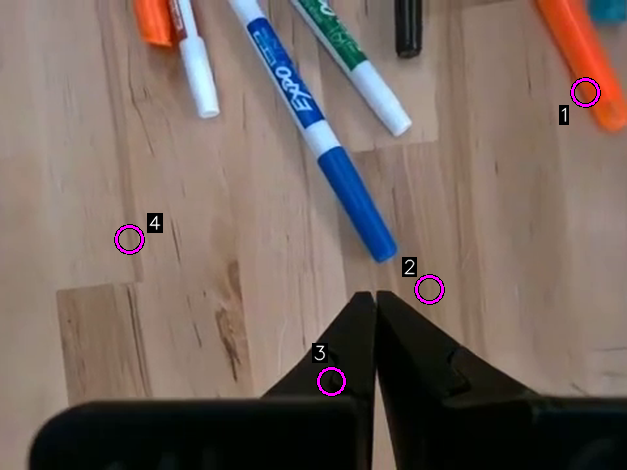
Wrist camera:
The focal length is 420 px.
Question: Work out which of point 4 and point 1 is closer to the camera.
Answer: point 1

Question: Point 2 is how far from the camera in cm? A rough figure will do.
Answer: 17

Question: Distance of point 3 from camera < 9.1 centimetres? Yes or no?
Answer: Yes.

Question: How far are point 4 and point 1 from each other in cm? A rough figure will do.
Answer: 19

